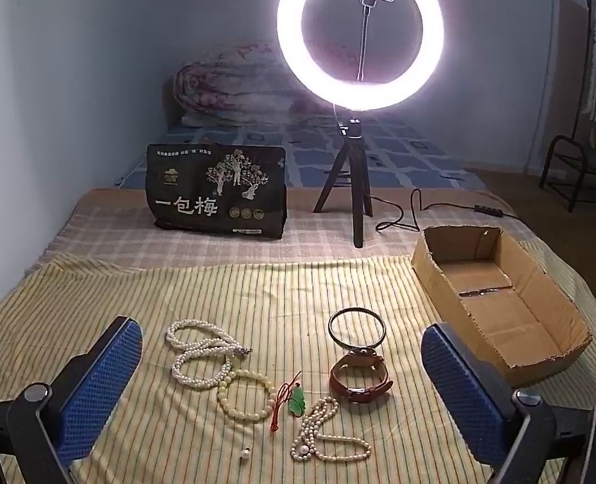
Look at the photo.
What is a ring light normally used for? It is used to give even lighting for photos or videos.
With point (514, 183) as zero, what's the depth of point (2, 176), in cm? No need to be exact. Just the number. -145
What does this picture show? Two blue-padded gripper jaws reach toward beaded jewelry, a dark bangle and a brown-strapped watch, with an open cardboard box, a black bag and a lit ring light nearby.
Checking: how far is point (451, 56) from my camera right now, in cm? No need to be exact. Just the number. 159
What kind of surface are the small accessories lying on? They are lying on a yellowish striped cloth.
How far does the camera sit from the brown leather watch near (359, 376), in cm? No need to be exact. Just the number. 34
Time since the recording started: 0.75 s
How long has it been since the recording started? 0.75 seconds
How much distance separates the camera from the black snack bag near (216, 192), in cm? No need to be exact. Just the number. 53
